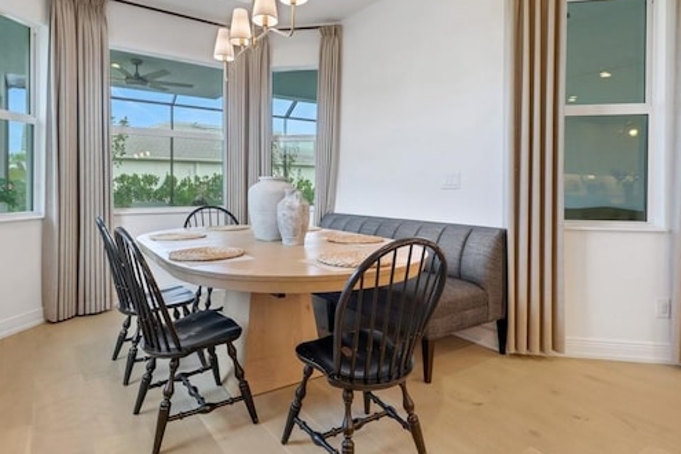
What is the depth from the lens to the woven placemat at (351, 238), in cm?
254.5
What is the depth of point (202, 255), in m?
1.998
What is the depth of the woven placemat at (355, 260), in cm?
189.4
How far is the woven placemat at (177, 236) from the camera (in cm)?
265.8
